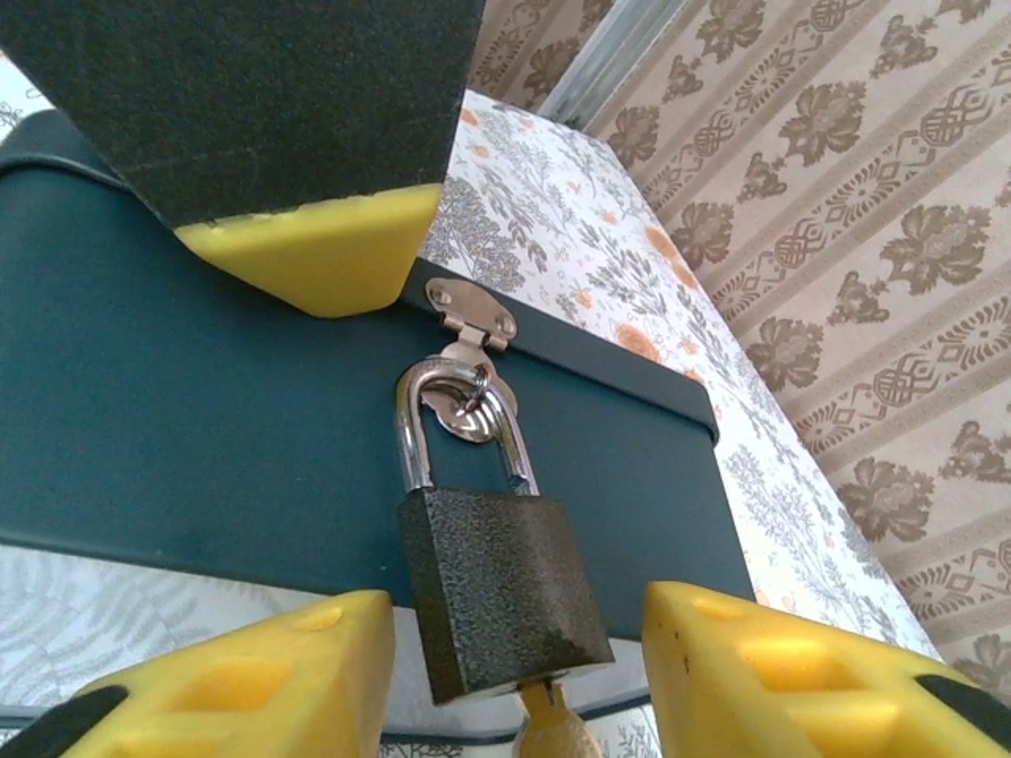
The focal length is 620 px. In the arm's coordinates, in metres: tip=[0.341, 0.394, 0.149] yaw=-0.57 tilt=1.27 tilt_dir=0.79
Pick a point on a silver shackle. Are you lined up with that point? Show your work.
Silver shackle: at (447, 375)
Spot straight below the gripper: (518, 613)
Error right in the picture ~ -0.014 m
Error up in the picture ~ 0.043 m
Picture right, in the arm's axes = (cos(yaw), sin(yaw)) = (cos(-0.57), sin(-0.57)) = (0.842, -0.540)
Picture up, in the arm's axes = (-sin(yaw), cos(yaw)) = (0.540, 0.842)
Move = error right * picture right + error up * picture up = -0.014 * (0.842, -0.540) + 0.043 * (0.540, 0.842) = (0.011, 0.044) m
Goal = tip + move = (0.341, 0.394) + (0.011, 0.044) = (0.352, 0.438) m
Length of the move = sqrt(0.011**2 + 0.044**2) = 0.045 m
Lined up (within 0.02 m)? 0.045 >= 0.02, so no
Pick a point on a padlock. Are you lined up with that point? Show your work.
Padlock: at (503, 599)
Spot straight below the gripper: (518, 613)
Error right in the picture ~ -0.008 m
Error up in the picture ~ -0.003 m
Picture right, in the arm's axes = (cos(yaw), sin(yaw)) = (cos(-0.57), sin(-0.57)) = (0.842, -0.540)
Picture up, in the arm's axes = (-sin(yaw), cos(yaw)) = (0.540, 0.842)
Move = error right * picture right + error up * picture up = -0.008 * (0.842, -0.540) + (-0.003) * (0.540, 0.842) = (-0.008, 0.002) m
Goal = tip + move = (0.341, 0.394) + (-0.008, 0.002) = (0.333, 0.396) m
Length of the move = sqrt((-0.008)**2 + 0.002**2) = 0.008 m
Lined up (within 0.02 m)? 0.008 < 0.02, so yes
